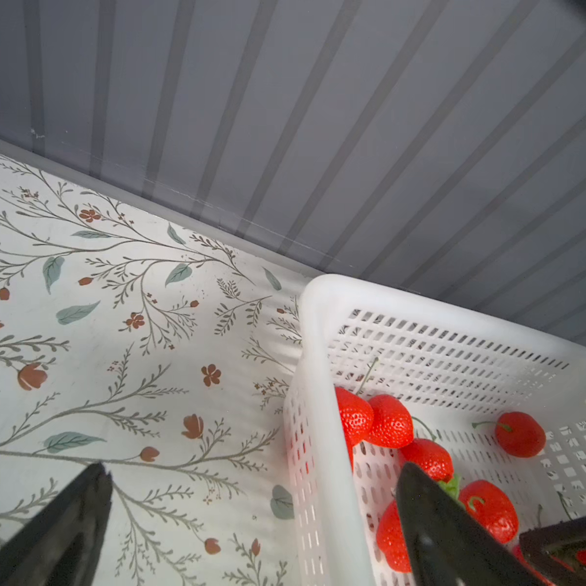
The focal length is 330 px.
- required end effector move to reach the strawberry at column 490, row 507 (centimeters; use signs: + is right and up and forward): +17.4, -15.0, +8.4
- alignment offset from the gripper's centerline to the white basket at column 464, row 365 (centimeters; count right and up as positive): +18.0, -8.8
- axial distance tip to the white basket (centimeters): 15.9
